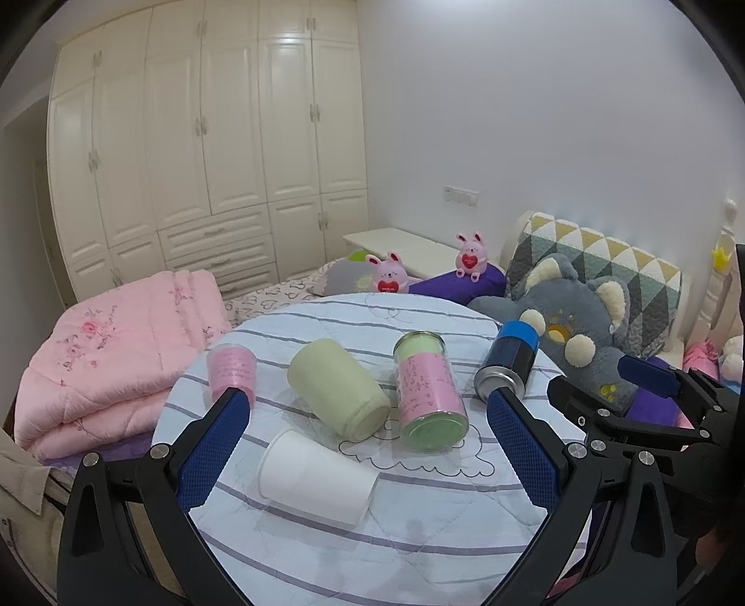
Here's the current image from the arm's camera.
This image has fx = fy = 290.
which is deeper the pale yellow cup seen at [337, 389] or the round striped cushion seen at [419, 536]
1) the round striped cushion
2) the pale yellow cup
2
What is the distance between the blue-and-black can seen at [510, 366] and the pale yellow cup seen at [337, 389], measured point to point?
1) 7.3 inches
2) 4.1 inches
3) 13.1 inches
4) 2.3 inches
1
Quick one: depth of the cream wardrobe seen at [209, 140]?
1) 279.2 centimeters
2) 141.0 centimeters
2
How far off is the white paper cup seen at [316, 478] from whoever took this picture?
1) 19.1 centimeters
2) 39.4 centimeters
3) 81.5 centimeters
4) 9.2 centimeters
1
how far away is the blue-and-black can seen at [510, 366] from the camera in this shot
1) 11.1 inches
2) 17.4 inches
1
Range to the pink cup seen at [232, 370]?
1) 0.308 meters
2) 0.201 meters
1
